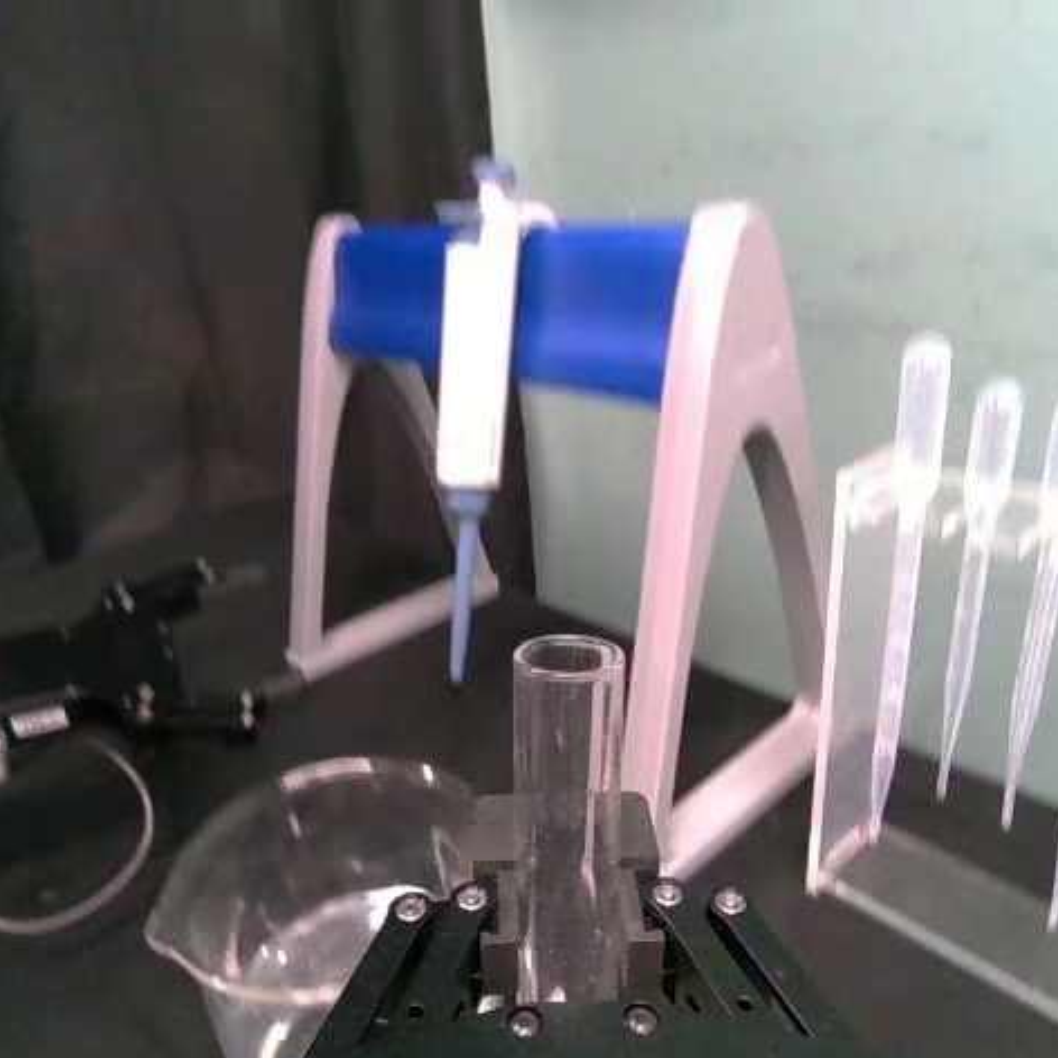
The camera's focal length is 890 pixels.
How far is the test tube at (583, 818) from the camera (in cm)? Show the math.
True size ≈ 1.6 cm
Endpoints: (517, 819), (620, 818)
Size in pixels = √((620 − 517)² + (819 − 818)²) = 103 px
Distance from the camera = focal length × true size ÷ size in pixels = 890 × 1.6 ÷ 103 = 13.8 cm
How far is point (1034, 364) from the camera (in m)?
0.62
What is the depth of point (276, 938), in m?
0.29
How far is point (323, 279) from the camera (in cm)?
51.1
